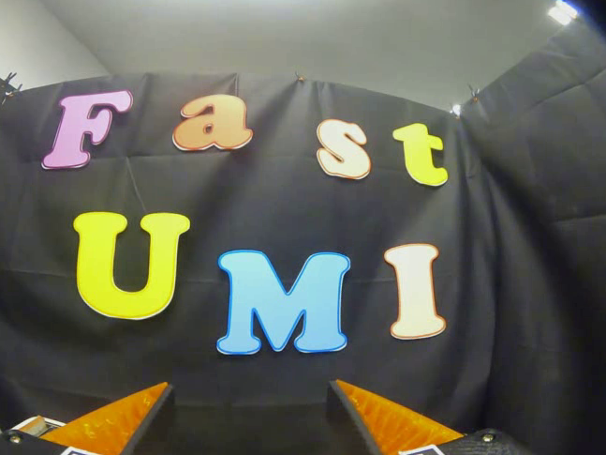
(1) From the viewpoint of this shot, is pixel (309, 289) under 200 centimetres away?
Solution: Yes
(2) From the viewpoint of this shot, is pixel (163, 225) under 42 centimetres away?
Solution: No
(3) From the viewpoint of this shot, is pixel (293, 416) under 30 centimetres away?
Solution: No
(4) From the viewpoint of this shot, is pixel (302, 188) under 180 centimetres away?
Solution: Yes
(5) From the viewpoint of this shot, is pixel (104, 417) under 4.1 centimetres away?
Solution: No
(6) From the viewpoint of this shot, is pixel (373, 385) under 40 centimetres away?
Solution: No
